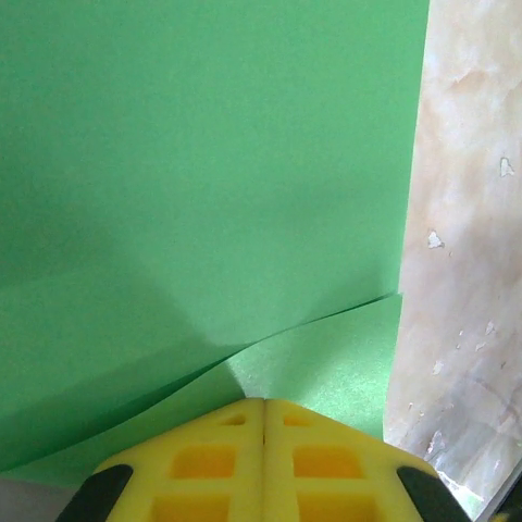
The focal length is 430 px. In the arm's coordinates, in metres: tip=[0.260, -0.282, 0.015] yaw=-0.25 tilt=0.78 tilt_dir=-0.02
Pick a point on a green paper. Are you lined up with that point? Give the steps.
Green paper: pixel (328, 364)
Going straight down, the gripper lands at: (258, 416)
Offset right in the image: about 0.023 m
Offset up in the image: about 0.005 m
Image right, in the arm's axes = (cos(yaw), sin(yaw)) = (cos(-0.25), sin(-0.25)) = (0.969, -0.247)
Image up, in the arm's axes = (-sin(yaw), cos(yaw)) = (0.247, 0.969)
Move = offset right * image right + offset up * image up = 0.023 * (0.969, -0.247) + 0.005 * (0.247, 0.969) = (0.024, -0.001) m
Goal = tip + move = (0.260, -0.282) + (0.024, -0.001) = (0.284, -0.283) m
Length of the move = sqrt(0.024^2 + (-0.001)^2) = 0.024 m
Lined up (within 0.02 m)? 0.024 >= 0.02, so no
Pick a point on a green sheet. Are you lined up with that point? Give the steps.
Green sheet: pixel (164, 184)
Going straight down, the gripper lands at: (258, 416)
Offset right in the image: about -0.021 m
Offset up in the image: about 0.053 m
Image right, in the arm's axes = (cos(yaw), sin(yaw)) = (cos(-0.25), sin(-0.25)) = (0.969, -0.247)
Image up, in the arm's axes = (-sin(yaw), cos(yaw)) = (0.247, 0.969)
Move = offset right * image right + offset up * image up = -0.021 * (0.969, -0.247) + 0.053 * (0.247, 0.969) = (-0.007, 0.057) m
Goal = tip + move = (0.260, -0.282) + (-0.007, 0.057) = (0.253, -0.225) m
Length of the move = sqrt((-0.007)^2 + 0.057^2) = 0.057 m
Lined up (within 0.02 m)? 0.057 >= 0.02, so no
